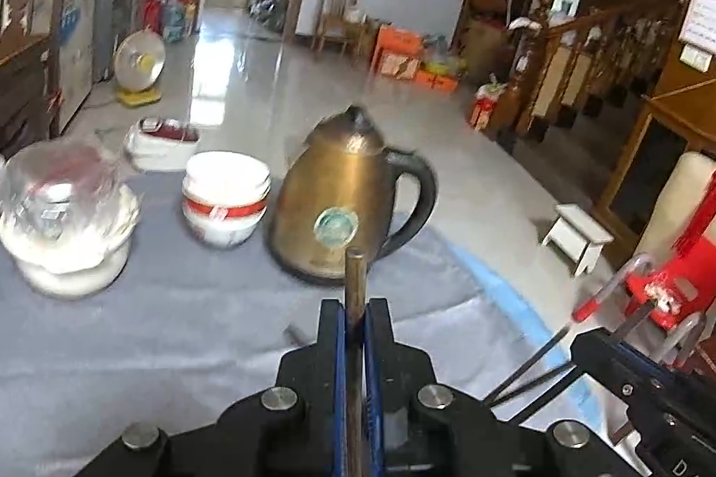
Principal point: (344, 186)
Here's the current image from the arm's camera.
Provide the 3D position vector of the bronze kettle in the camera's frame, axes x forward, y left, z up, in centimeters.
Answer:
(54.5, 0.7, -0.4)
